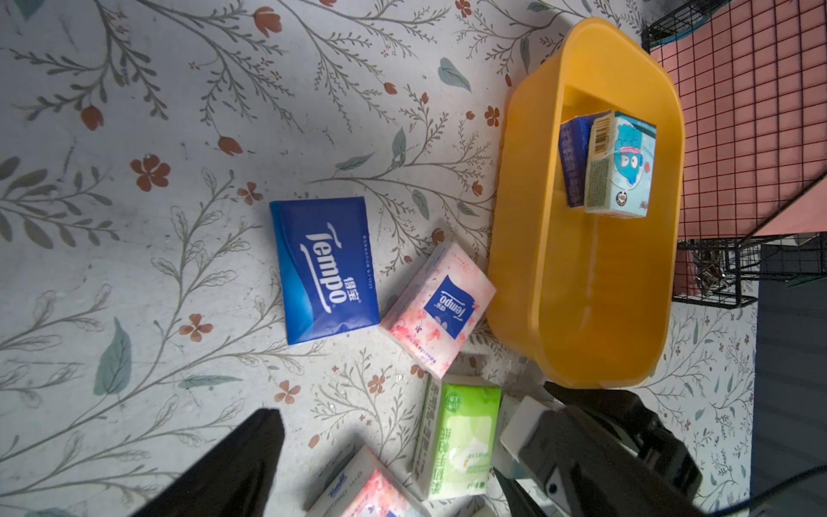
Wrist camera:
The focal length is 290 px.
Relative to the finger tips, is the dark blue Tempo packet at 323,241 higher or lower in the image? Higher
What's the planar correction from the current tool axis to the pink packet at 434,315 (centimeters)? Right: 1.4 centimeters, then down: 2.9 centimeters
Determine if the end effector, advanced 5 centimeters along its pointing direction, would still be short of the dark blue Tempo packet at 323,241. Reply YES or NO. YES
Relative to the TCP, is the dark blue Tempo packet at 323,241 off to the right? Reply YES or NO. NO
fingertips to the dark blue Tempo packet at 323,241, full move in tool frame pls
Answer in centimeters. Left: 5.0 centimeters, then up: 2.3 centimeters, then forward: 8.5 centimeters
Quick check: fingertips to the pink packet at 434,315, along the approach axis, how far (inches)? ~3.6 inches
